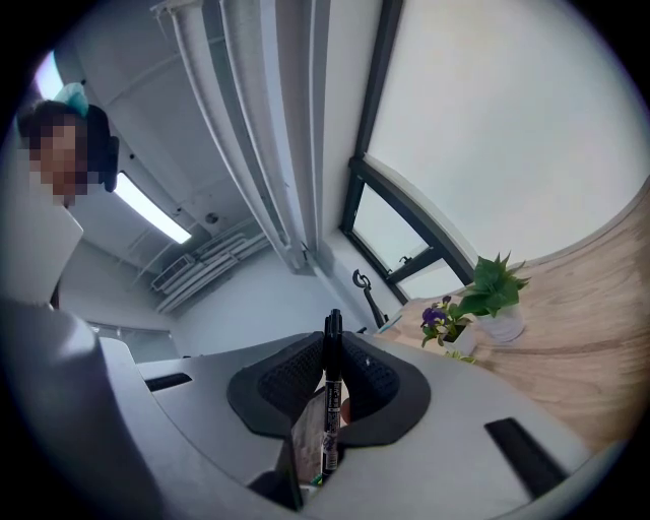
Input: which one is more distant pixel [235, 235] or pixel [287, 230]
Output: pixel [235, 235]
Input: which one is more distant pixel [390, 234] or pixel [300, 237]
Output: pixel [300, 237]
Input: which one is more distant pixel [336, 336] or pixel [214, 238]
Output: pixel [214, 238]
